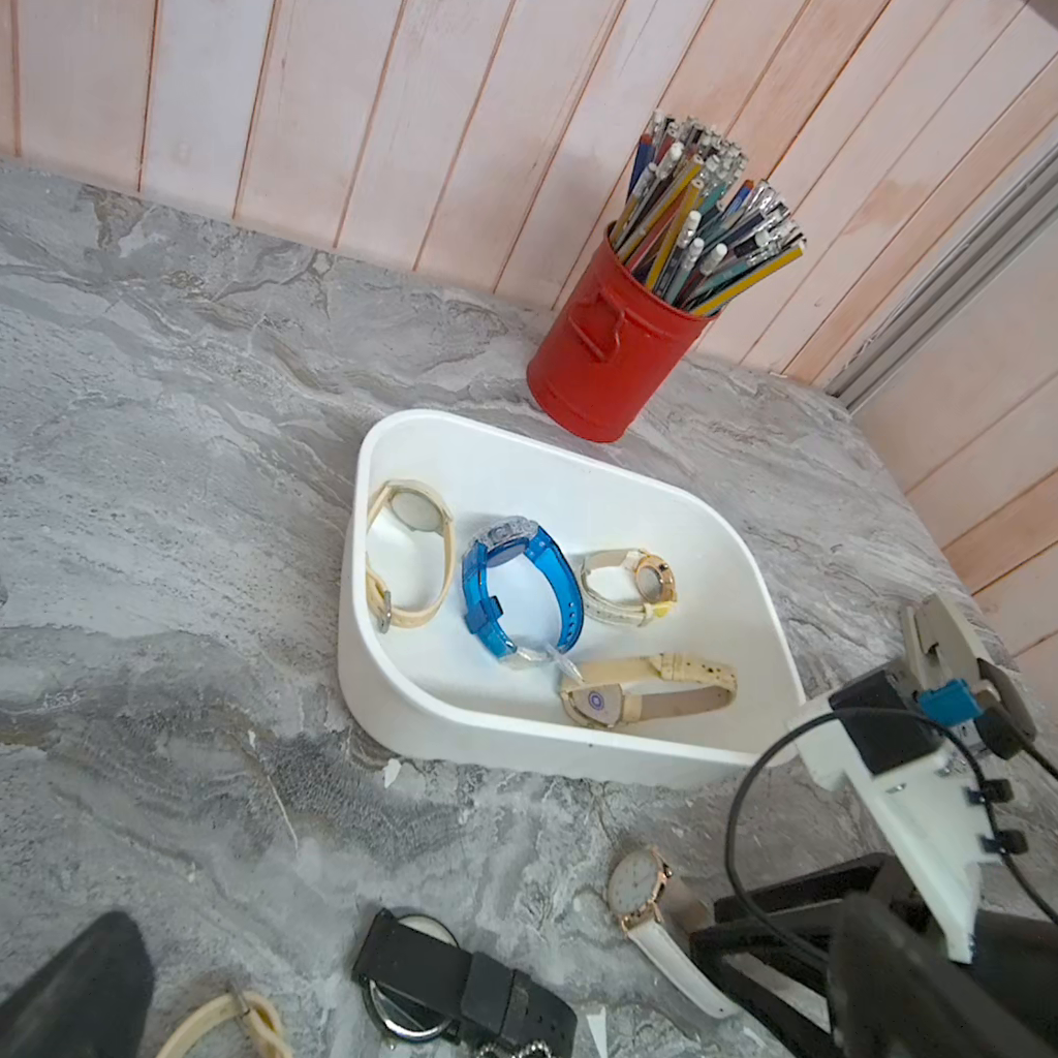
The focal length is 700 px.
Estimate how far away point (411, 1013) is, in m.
0.26
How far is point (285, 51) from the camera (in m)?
0.45
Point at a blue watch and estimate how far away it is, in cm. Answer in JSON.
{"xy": [517, 537], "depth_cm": 37.1}
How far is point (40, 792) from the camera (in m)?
0.25
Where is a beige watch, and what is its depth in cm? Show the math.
Position in the image: (647, 567)
Edge pixels: (625, 550), (628, 625)
Span in pixels = √((628 − 625)² + (625 − 550)²) = 75 px
Physical span ≈ 4.5 cm
Distance from the camera = focal length × physical span ÷ span in pixels = 700 × 4.5 ÷ 75 = 42.0 cm
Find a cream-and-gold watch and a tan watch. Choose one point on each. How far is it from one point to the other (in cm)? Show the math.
Cream-and-gold watch: at (654, 903), depth ≈ 30.0 cm
Tan watch: at (599, 696), depth ≈ 36.0 cm
Offset in the image plane ≈ 7.2 cm
Depth offset = 36.0 − 30.0 = 6.0 cm
Straight-line distance = √(offset in the image plane² + depth offset²) = √(7.2² + 6.0²) = 9.4 cm
